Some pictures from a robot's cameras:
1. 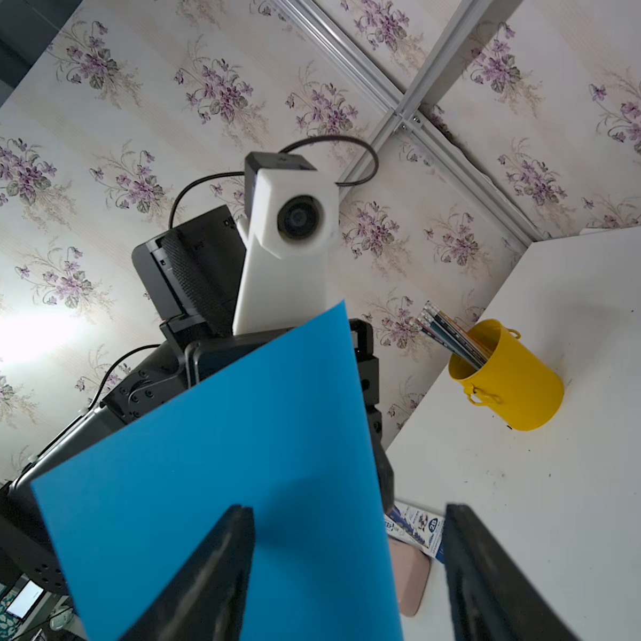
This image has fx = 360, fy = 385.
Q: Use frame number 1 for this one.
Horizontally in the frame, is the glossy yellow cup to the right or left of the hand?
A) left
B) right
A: B
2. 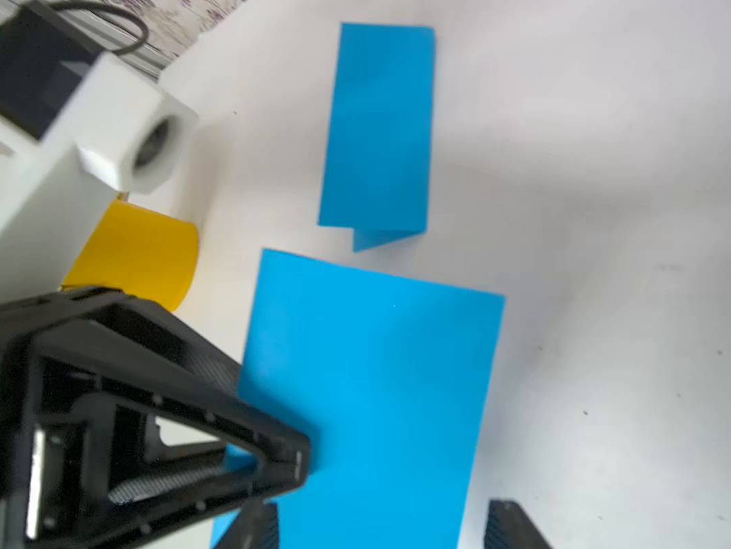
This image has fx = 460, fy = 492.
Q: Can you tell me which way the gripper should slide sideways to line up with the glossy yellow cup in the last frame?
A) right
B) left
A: B
